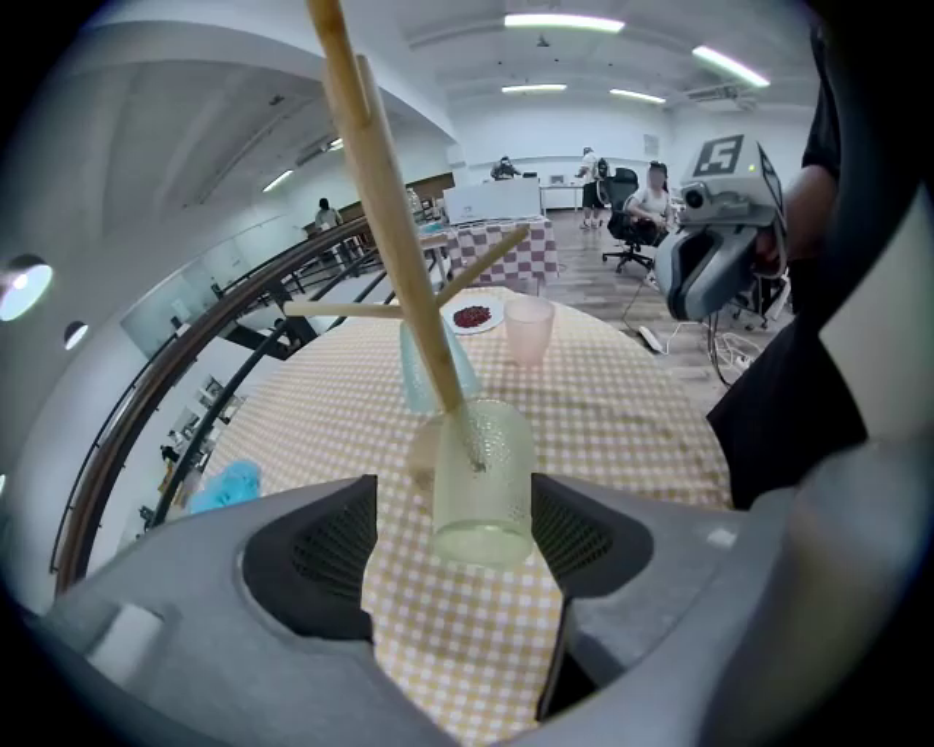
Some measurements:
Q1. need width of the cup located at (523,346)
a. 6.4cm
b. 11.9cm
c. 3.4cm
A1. a.

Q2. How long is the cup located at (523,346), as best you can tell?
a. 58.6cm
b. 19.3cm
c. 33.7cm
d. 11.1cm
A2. d.

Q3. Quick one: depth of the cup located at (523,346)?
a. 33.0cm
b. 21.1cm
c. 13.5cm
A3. a.

